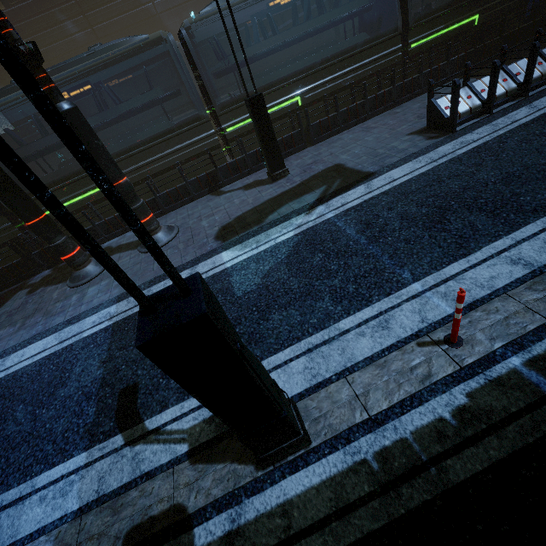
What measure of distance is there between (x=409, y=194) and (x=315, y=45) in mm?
15383

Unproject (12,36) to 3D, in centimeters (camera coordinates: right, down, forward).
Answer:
(-529, -481, 554)

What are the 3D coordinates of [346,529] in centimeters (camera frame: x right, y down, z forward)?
(70, 243, 259)

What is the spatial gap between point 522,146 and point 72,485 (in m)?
10.5

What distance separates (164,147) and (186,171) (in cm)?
117

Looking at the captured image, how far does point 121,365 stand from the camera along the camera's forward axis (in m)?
5.17

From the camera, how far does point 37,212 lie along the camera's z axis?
7.33 meters

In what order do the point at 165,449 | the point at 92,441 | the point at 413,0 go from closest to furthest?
the point at 165,449, the point at 92,441, the point at 413,0

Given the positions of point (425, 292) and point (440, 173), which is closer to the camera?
point (425, 292)

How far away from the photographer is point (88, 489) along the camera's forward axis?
3672 millimetres

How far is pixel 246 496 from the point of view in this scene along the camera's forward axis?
10.1 feet

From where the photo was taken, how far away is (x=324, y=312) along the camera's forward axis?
4543 millimetres

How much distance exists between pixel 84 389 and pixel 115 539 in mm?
2685

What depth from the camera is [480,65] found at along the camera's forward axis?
10953mm

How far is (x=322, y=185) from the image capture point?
7.91 metres

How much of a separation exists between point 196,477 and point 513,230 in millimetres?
5973

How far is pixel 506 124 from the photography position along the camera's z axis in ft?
23.3

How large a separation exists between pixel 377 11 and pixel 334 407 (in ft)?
49.3

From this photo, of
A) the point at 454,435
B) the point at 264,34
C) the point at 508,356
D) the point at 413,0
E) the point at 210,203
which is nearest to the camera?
the point at 454,435

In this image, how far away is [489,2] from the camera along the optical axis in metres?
11.2

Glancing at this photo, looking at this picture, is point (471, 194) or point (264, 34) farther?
point (264, 34)

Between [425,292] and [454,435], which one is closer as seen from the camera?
[454,435]

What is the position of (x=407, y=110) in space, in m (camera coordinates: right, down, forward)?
(4.98, -6.02, 10.11)
